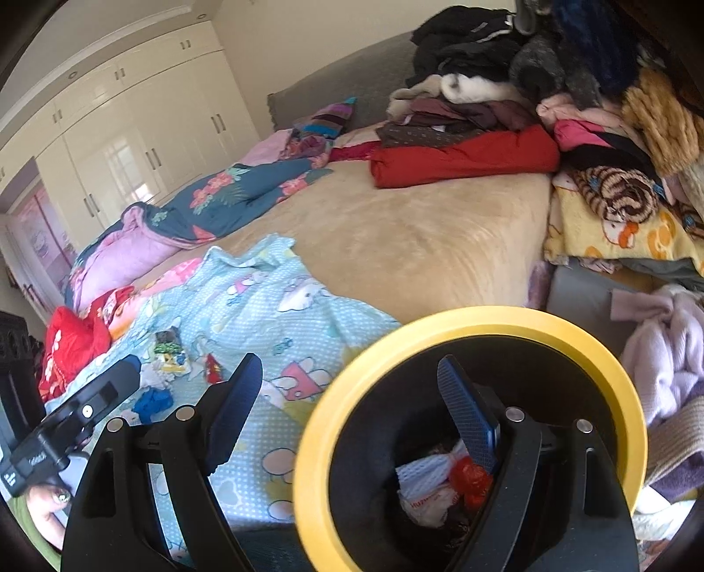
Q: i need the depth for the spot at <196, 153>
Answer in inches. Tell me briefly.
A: The spot at <196, 153> appears at a camera distance of 89.0 inches.
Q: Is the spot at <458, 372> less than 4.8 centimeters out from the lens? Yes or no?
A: No
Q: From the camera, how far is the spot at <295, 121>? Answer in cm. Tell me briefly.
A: The depth of the spot at <295, 121> is 176.2 centimeters.
